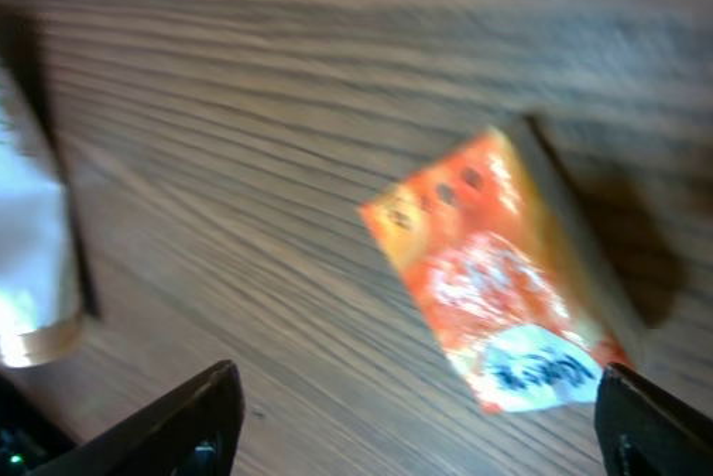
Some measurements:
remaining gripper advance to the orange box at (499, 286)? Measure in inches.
~1.0 inches
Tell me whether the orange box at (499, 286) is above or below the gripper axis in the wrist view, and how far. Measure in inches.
0.3 inches up
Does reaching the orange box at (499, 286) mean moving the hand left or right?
right
